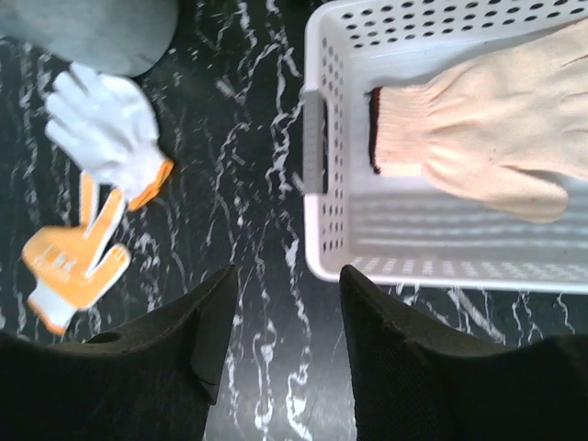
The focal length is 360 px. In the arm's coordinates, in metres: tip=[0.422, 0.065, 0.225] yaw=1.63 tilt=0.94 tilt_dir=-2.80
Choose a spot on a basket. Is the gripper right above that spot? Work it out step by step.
Basket: at (405, 231)
Spot straight below the gripper: (369, 249)
Gap right in the image ≈ 0.033 m
Gap up in the image ≈ 0.017 m
Image right, in the arm's axes = (cos(yaw), sin(yaw)) = (cos(1.63), sin(1.63)) = (-0.059, 0.998)
Image up, in the arm's axes = (-sin(yaw), cos(yaw)) = (-0.998, -0.059)
Move = gap right × image right + gap up × image up = 0.033 × (-0.059, 0.998) + 0.017 × (-0.998, -0.059) = (-0.019, 0.032) m
Target = tip + move = (0.422, 0.065) + (-0.019, 0.032) = (0.403, 0.097) m
Length of the move = √((-0.019)² + 0.032²) = 0.037 m
Lined up (within 0.02 m)? 0.037 ≥ 0.02, so no
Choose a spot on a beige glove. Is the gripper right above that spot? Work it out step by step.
Beige glove: at (503, 117)
Spot straight below the gripper: (369, 249)
Gap right in the image ≈ 0.113 m
Gap up in the image ≈ 0.114 m
Image right, in the arm's axes = (cos(yaw), sin(yaw)) = (cos(1.63), sin(1.63)) = (-0.059, 0.998)
Image up, in the arm's axes = (-sin(yaw), cos(yaw)) = (-0.998, -0.059)
Move = gap right × image right + gap up × image up = 0.113 × (-0.059, 0.998) + 0.114 × (-0.998, -0.059) = (-0.120, 0.106) m
Target = tip + move = (0.422, 0.065) + (-0.120, 0.106) = (0.302, 0.171) m
Length of the move = √((-0.120)² + 0.106²) = 0.160 m
Lined up (within 0.02 m)? 0.160 ≥ 0.02, so no
